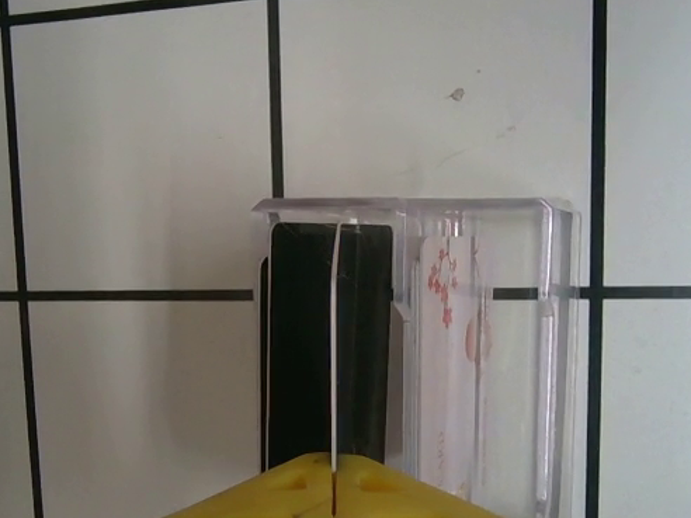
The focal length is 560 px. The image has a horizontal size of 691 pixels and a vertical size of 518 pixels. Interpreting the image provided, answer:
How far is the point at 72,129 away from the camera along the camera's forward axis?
0.196m

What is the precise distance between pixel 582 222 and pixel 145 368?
155 mm

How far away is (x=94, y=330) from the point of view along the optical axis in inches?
7.80

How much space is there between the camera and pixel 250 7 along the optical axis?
0.185 metres

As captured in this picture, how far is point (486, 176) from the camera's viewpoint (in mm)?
177

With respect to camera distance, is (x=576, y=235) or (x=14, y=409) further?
(x=14, y=409)

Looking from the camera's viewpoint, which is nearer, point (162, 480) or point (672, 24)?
point (672, 24)

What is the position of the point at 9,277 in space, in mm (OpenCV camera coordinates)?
(-126, 7, 202)

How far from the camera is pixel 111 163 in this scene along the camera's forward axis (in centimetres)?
19.4

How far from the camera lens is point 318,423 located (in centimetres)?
11.9

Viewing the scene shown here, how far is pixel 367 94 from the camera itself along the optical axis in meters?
0.181

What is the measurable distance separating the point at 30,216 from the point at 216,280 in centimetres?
7.6

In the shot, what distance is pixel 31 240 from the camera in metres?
0.200

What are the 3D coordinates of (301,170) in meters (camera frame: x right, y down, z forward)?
(-0.015, -0.029, 0.185)

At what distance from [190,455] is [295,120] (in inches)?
4.86

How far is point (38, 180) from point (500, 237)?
0.536ft
